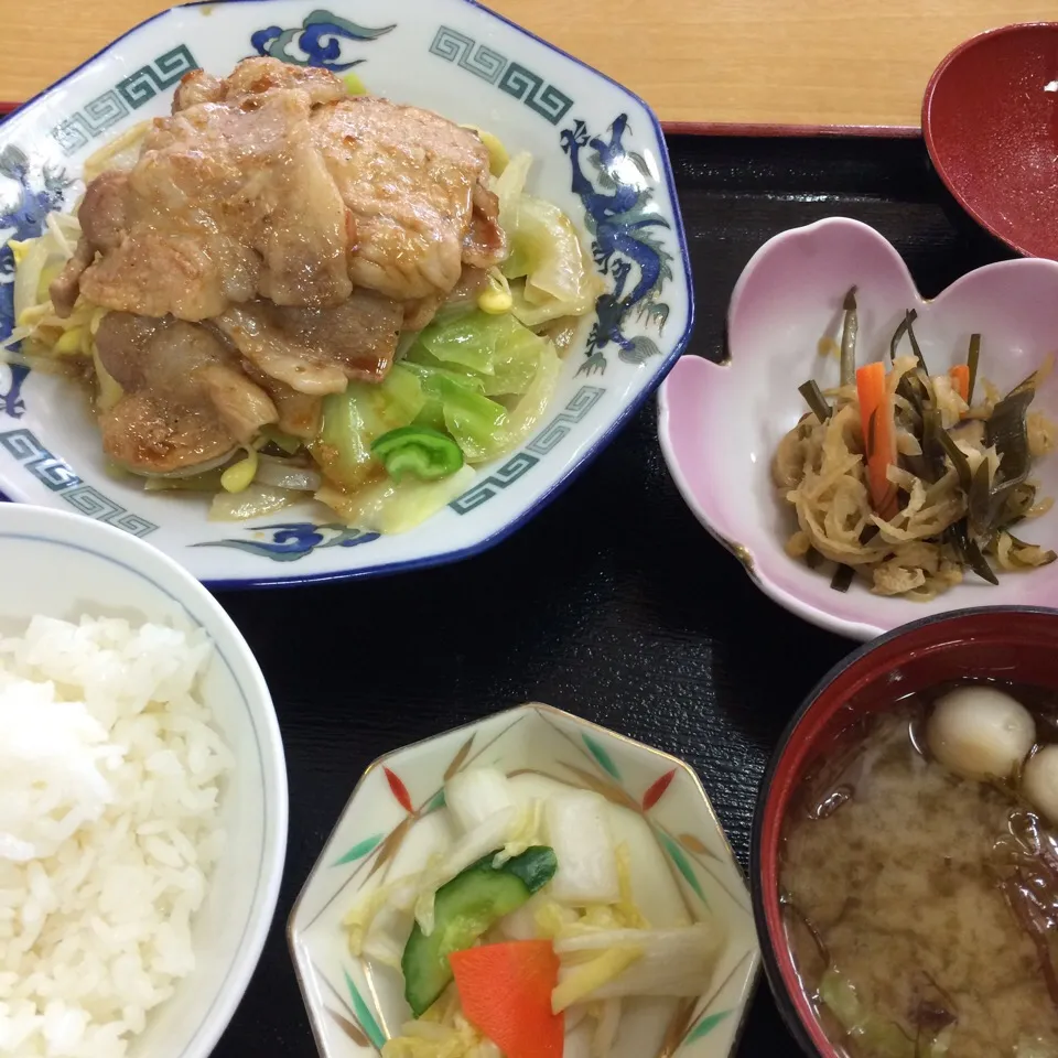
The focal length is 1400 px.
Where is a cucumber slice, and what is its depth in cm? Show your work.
Location: (468, 918)
Opposite edges: (405, 995), (539, 845)
Span in pixels = sqrt((539 - 405)^2 + (995 - 845)^2) = 201 px
Real span ≈ 4.6 cm
Distance = focal length * real span / span in pixels = 1400 * 4.6 / 201 = 32.0 cm
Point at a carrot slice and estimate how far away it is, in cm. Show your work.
Location: (877, 436)
Opposite edges: (871, 364), (885, 517)
Span in pixels = sqrt((885 - 871)^2 + (517 - 364)^2) = 154 px
Real span ≈ 4.2 cm
Distance = focal length * real span / span in pixels = 1400 * 4.2 / 154 = 38.2 cm
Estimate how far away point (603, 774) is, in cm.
33.8
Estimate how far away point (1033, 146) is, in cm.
45.3
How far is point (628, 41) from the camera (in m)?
0.504
